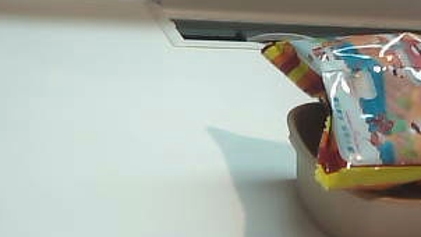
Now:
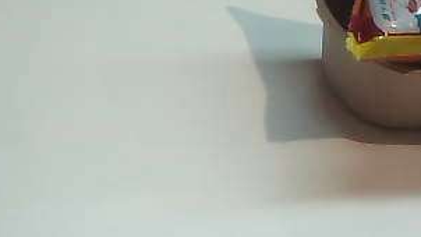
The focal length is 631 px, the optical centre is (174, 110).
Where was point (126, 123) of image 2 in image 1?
out of view
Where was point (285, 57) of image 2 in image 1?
[262, 178]
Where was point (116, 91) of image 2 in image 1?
[100, 215]
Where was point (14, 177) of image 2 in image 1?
out of view
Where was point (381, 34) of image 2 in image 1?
[346, 166]
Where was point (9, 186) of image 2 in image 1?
out of view
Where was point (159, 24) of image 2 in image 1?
[143, 146]
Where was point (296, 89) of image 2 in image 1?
[272, 211]
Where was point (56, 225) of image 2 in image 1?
out of view
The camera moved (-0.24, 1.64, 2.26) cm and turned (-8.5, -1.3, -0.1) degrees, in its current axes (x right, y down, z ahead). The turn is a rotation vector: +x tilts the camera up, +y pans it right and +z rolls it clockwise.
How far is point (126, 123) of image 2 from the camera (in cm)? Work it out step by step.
In image 1: out of view, so can't triangulate
Depth ≈ 33.1 cm
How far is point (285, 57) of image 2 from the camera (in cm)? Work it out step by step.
In image 1: (262, 178)
Lens distortion: small
With the camera's turn undone = (262, 178) rotated by (8.5, 1.3, 0.1) degrees = (276, 84)
Parallax in y = 84 - 57 = 27 px
Pixels from centre = 84 - 110 = -26 px
Depth = (focal length * move down - pixels from centre * move ahead) / parallax = (631 * 1.64 - (-26) * 2.26) / 27 = (1034.84 - (-58.76)) / 27 = 1093.6 / 27 = 40.5 cm
